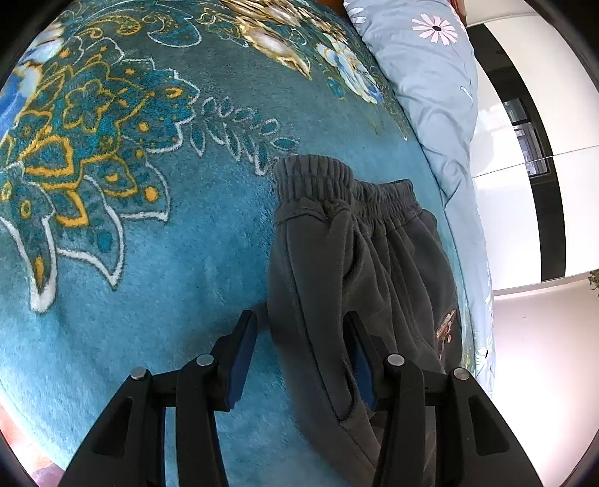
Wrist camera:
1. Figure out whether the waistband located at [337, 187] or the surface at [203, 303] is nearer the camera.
The surface at [203, 303] is nearer.
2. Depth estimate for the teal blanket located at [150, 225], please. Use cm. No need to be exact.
It's roughly 8 cm from the lens.
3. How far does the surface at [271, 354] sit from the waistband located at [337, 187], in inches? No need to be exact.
It's about 4 in.
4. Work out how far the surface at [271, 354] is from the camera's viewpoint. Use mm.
The camera is 115 mm from the surface at [271, 354].
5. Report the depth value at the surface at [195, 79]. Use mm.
106 mm from the camera.
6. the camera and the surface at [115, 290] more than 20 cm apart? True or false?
False.
